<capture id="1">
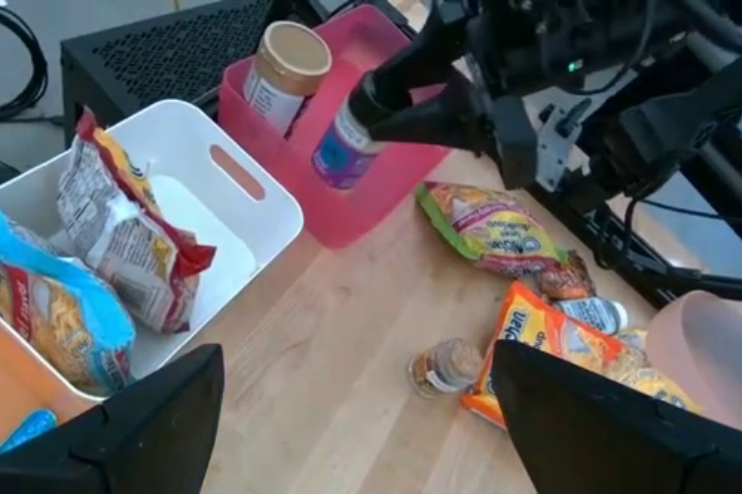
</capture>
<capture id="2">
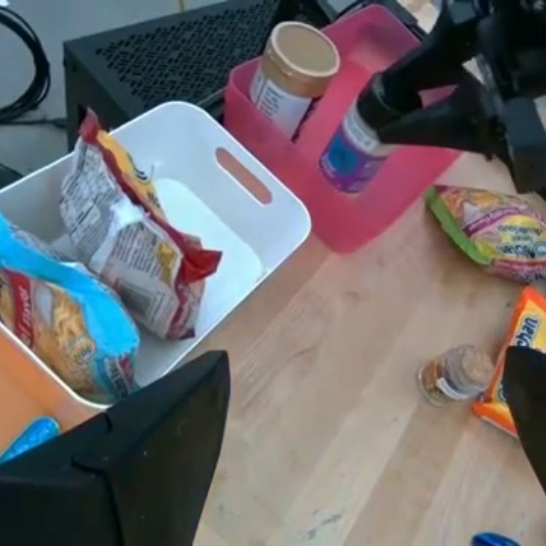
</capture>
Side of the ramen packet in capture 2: left.
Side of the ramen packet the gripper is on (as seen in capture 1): right
